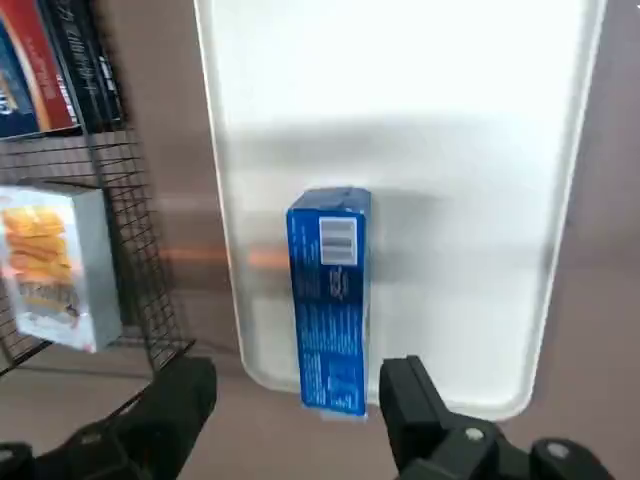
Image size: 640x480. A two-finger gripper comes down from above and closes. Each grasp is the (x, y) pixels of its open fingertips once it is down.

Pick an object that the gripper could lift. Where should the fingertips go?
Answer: [[286, 297], [389, 306]]

